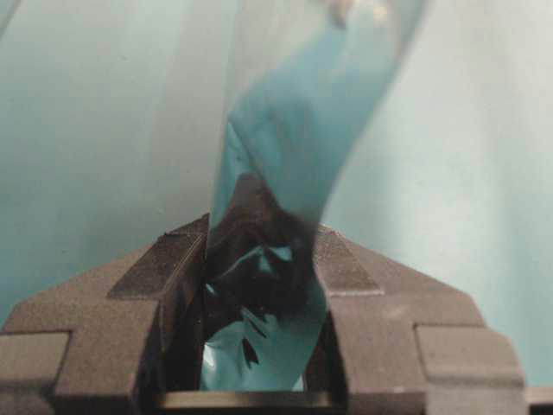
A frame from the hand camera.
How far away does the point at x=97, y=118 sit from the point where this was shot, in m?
0.210 m
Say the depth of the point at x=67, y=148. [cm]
20.1 cm
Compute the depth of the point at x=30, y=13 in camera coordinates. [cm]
24.4 cm
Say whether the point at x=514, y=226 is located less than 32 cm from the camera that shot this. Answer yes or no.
yes
